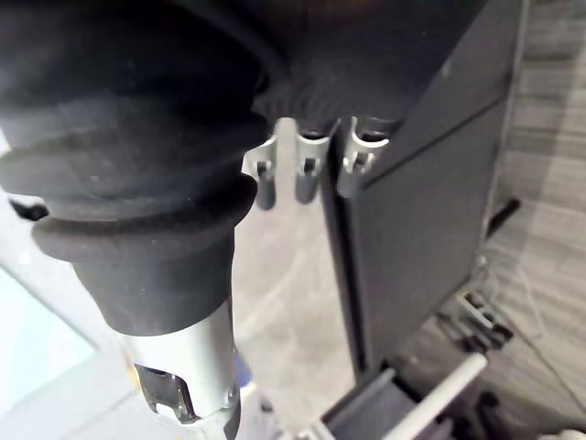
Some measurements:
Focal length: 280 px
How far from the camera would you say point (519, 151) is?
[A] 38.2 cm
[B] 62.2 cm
[B]
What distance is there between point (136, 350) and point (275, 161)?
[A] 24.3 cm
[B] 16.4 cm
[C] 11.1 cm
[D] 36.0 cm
[C]
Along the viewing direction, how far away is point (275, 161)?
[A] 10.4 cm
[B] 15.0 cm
[B]
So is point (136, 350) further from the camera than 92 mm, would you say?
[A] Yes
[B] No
[B]
